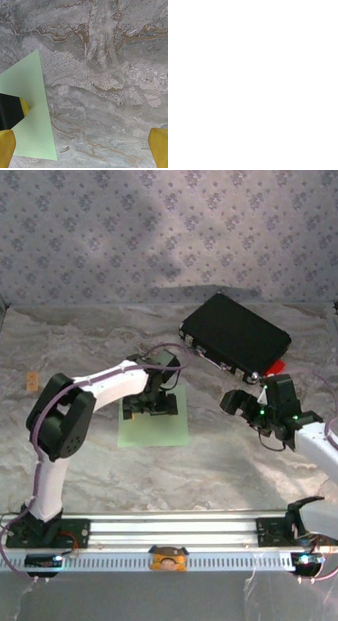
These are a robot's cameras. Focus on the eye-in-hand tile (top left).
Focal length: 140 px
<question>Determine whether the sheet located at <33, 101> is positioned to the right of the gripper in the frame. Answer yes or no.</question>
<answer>No</answer>
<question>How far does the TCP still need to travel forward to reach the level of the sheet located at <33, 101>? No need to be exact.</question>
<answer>0.15 meters</answer>
